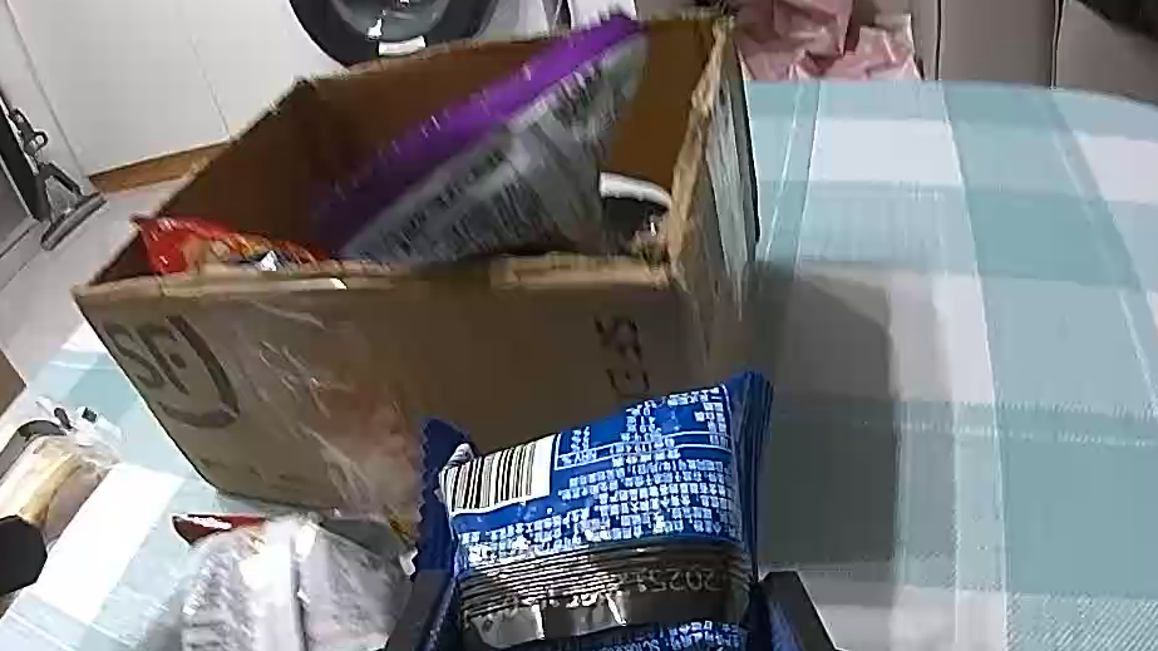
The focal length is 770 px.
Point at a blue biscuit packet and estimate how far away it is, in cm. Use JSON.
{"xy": [602, 543], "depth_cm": 10.6}
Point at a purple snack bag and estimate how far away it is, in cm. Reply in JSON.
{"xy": [504, 169], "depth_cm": 14.8}
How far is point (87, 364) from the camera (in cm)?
37.7
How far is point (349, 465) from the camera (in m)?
0.218
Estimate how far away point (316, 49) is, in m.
1.458
